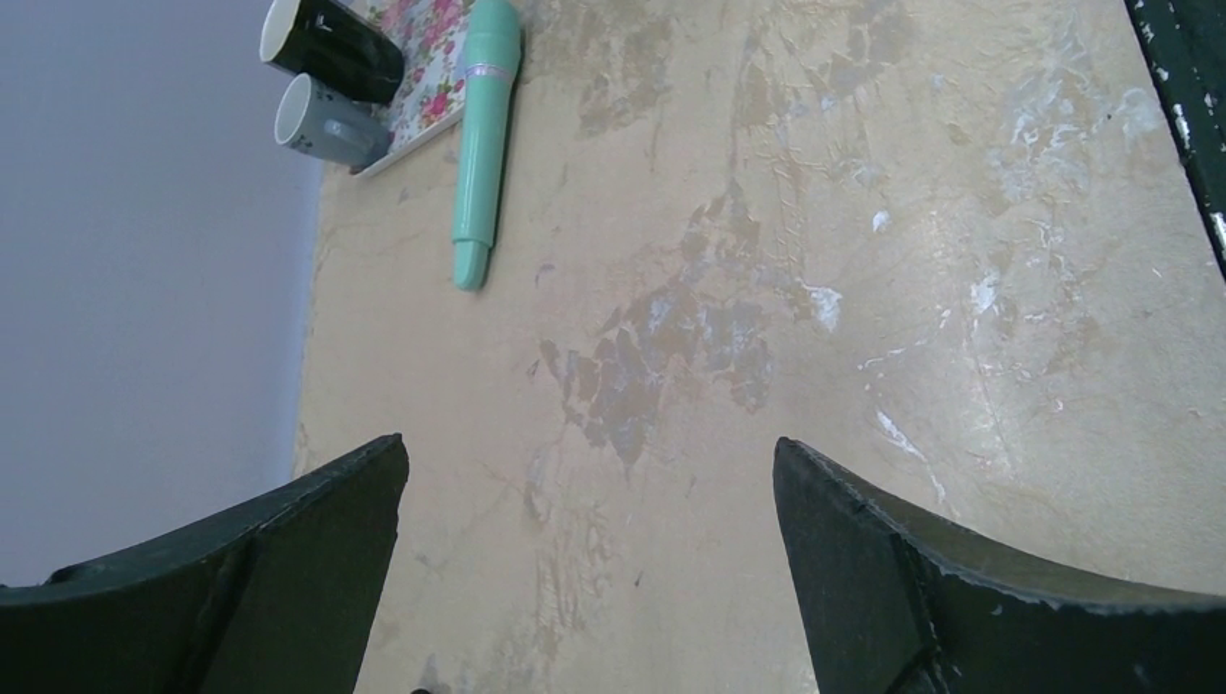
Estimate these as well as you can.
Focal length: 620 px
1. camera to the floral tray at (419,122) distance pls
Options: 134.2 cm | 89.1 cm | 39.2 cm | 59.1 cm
59.1 cm
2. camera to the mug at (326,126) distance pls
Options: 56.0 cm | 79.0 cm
56.0 cm
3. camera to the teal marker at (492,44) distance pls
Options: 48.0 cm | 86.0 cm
48.0 cm
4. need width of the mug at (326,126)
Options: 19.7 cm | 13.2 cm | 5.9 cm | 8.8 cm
5.9 cm
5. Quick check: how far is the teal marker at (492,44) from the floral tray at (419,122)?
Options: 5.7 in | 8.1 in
5.7 in
